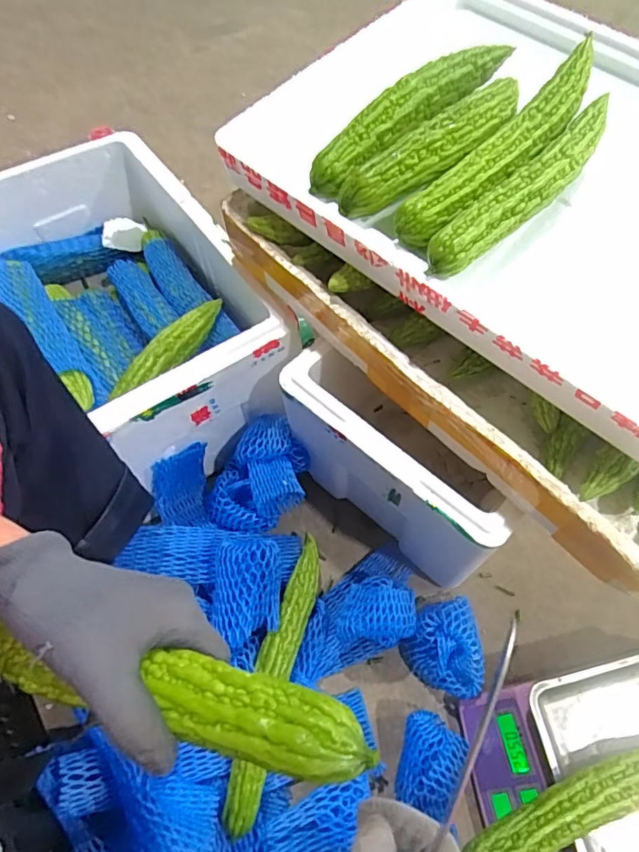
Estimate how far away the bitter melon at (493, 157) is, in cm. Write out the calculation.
Edges: (398, 240), (592, 62)
Real span ≈ 25.8 cm
Span in pixels = sqrt((592 - 398)^2 + (240 - 62)^2) = 263 px
Focal length ≈ 500 px
Depth = focal length * real span / span in pixels = 500 * 25.8 / 263 = 49.0 cm
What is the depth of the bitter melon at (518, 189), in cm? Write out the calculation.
Edges: (427, 274), (606, 123)
Real span ≈ 22.2 cm
Span in pixels = sqrt((606 - 427)^2 + (274 - 123)^2) = 234 px
Depth = focal length * real span / span in pixels = 500 * 22.2 / 234 = 47.4 cm
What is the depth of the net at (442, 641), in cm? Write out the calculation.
Edges: (458, 596), (459, 700)
Real span ≈ 12.5 cm
Span in pixels = sqrt((459 - 458)^2 + (700 - 596)^2) = 104 px
Depth = focal length * real span / span in pixels = 500 * 12.5 / 104 = 60.1 cm
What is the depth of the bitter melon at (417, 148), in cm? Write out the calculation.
Edges: (341, 212), (519, 90)
Real span ≈ 21.5 cm
Span in pixels = sqrt((519 - 341)^2 + (212 - 90)^2) = 216 px
Depth = focal length * real span / span in pixels = 500 * 21.5 / 216 = 49.8 cm
